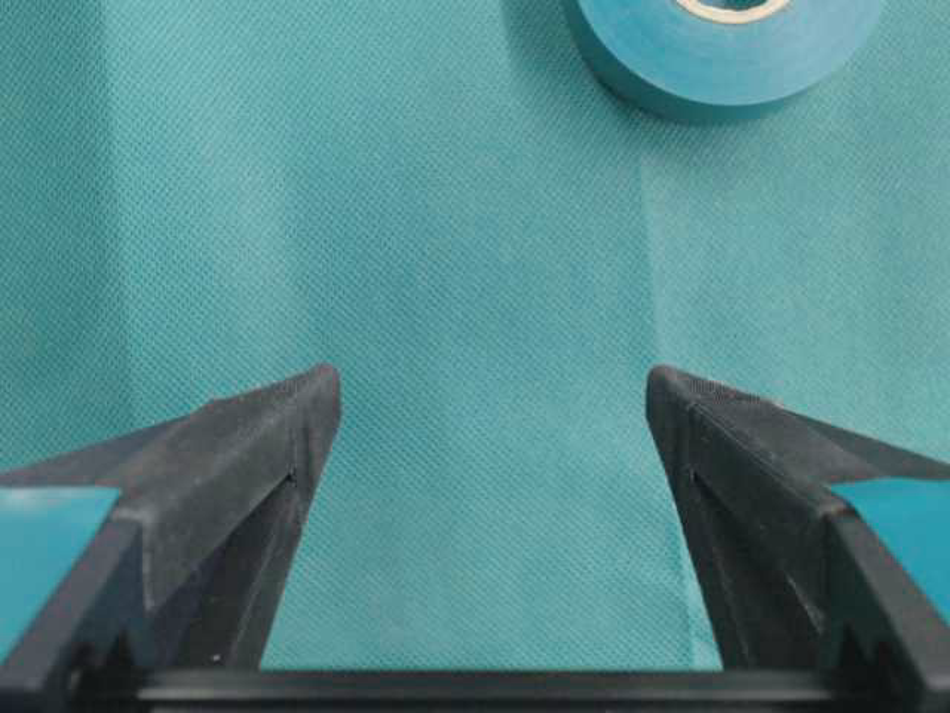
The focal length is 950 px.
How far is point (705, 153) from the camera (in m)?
0.219
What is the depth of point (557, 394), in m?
0.218
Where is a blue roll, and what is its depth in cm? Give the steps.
Position in the image: (693, 60)
Opposite edges: (587, 61), (845, 61)
Span in pixels = 845 - 587 = 258 px
Actual span: about 5.5 cm
Depth = focal length * actual span / span in pixels = 950 * 5.5 / 258 = 20.3 cm
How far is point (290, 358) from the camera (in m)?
0.218
